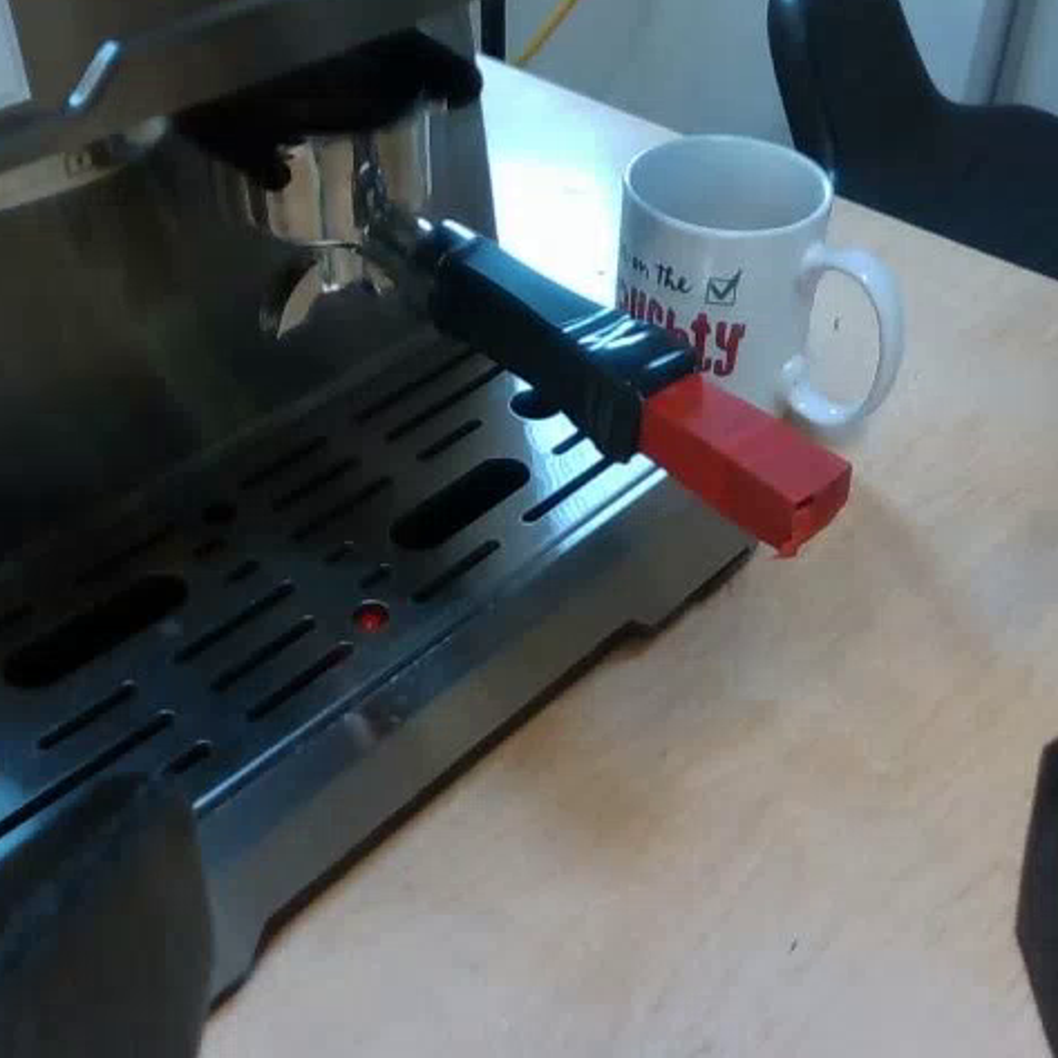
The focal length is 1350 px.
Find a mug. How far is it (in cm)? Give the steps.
Location: (725, 253)
Opposite edges: (629, 168), (896, 371)
Size in the image = sqrt((896 - 629)^2 + (371 - 168)^2) = 335 px
Actual size ≈ 13.0 cm
Distance from the camera = focal length * actual size / size in the image = 1350 * 13.0 / 335 = 52.4 cm
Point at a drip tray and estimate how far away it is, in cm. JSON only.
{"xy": [294, 631], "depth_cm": 39.0}
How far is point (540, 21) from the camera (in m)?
1.689
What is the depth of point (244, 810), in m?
0.345
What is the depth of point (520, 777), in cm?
42.3
